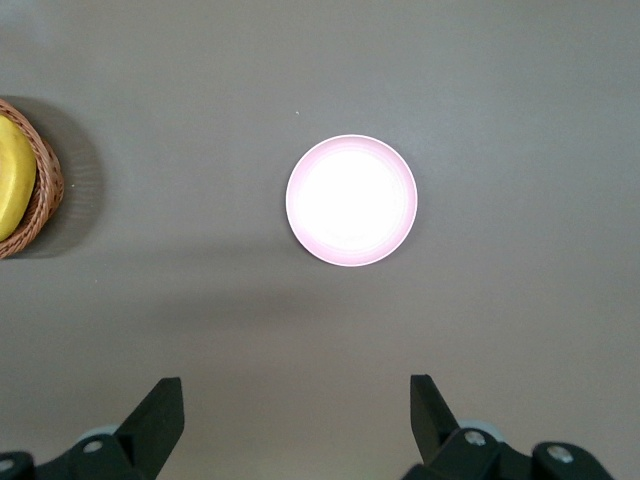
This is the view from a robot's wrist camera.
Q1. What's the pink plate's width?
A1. ~19.6 centimeters

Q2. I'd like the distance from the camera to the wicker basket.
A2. ~54.9 centimeters

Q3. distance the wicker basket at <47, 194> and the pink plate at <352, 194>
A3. ~44.3 centimeters

